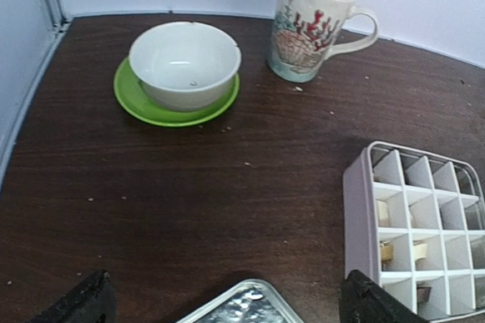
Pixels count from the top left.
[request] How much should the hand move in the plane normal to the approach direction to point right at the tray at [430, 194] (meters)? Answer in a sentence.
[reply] The gripper should go 0.215 m to the right and 0.061 m down.
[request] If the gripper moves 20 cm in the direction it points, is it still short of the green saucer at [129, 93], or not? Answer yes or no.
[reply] yes
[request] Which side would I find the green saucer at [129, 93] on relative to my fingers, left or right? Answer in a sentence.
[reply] With the gripper as reference, the green saucer at [129, 93] sits to the left.
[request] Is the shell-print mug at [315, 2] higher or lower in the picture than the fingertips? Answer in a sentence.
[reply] The shell-print mug at [315, 2] is higher in the picture.
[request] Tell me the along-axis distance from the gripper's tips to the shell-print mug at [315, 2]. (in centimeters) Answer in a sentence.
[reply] For the fingertips to be even with the shell-print mug at [315, 2], the arm must advance 24.0 cm.
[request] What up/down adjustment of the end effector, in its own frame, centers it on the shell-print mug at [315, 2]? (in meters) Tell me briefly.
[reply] It's 0.116 m up.
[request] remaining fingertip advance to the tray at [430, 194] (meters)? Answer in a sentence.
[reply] Moving straight along its axis, the tool tip reaches the level of the tray at [430, 194] after 0.137 m.
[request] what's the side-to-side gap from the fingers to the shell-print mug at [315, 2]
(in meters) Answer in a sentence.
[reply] Measured sideways from the fingers, the position of the shell-print mug at [315, 2] is 0.092 m to the right.
